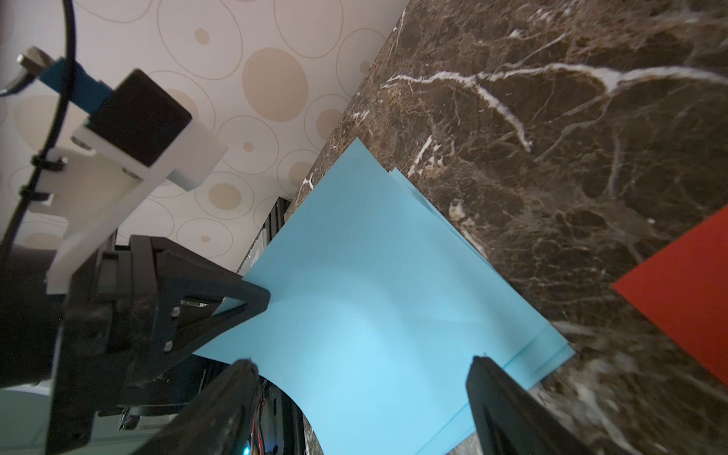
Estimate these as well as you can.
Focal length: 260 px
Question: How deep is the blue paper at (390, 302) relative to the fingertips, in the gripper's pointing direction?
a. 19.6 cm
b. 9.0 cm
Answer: b

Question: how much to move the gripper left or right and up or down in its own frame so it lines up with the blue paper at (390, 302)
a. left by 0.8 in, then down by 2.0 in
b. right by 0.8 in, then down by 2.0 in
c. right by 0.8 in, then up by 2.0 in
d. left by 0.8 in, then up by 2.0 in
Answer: b

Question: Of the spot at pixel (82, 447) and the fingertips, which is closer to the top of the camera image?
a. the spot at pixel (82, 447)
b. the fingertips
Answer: b

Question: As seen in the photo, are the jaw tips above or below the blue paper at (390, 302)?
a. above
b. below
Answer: b

